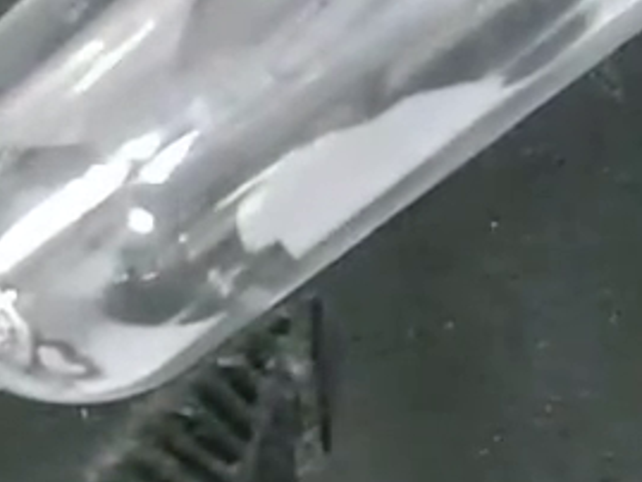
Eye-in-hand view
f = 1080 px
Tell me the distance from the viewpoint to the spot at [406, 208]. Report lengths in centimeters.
14.4

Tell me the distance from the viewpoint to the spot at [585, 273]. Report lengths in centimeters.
14.7

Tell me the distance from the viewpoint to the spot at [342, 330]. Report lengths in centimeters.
15.4

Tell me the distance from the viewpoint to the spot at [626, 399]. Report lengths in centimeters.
15.7

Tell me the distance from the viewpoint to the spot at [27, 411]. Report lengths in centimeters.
16.1

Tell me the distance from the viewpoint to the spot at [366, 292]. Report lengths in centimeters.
15.1

